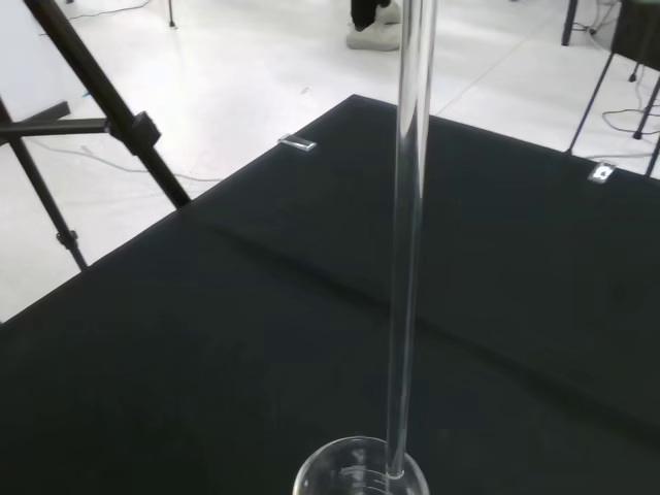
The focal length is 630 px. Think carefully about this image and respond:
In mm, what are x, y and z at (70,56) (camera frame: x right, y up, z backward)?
(-246, 181, -597)

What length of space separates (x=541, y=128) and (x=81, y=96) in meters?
1.647

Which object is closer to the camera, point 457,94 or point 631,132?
point 631,132

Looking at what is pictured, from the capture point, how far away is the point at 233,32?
2.831m

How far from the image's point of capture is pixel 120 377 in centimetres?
49.4

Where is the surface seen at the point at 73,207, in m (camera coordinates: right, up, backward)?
(-0.726, 0.114, -1.778)

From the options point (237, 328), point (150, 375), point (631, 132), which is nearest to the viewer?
point (150, 375)

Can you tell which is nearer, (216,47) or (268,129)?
(268,129)

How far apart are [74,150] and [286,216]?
1.595 meters

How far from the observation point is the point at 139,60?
261.5 centimetres

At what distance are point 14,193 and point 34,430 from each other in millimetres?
1626

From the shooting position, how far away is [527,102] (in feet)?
7.472

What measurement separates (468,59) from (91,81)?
2.203m

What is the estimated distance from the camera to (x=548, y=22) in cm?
285.8

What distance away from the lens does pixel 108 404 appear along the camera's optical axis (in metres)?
0.474

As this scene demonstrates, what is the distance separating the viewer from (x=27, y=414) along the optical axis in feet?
1.543

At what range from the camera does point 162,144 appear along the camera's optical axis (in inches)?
82.16

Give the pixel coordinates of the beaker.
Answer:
[359,468]
